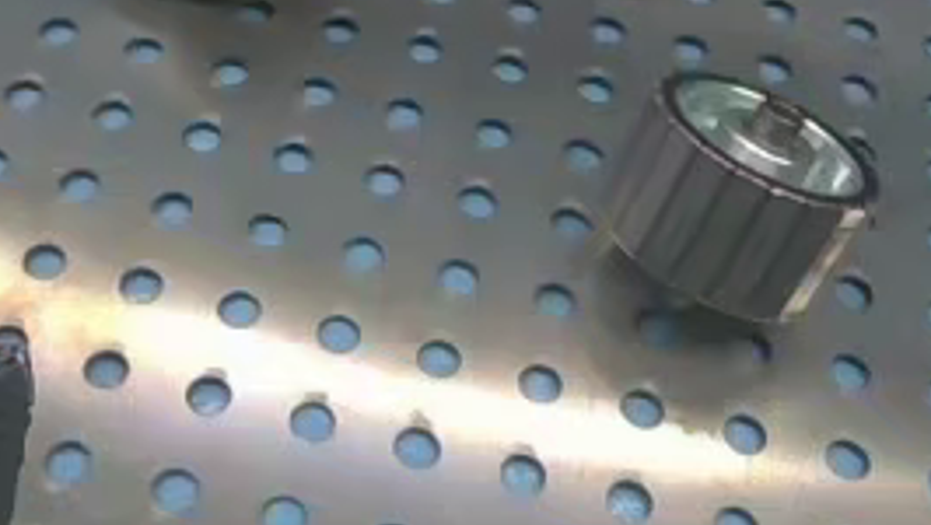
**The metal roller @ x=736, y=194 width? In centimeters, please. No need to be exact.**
About 4 centimeters.

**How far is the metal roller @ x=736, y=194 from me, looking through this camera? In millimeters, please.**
200 millimeters.

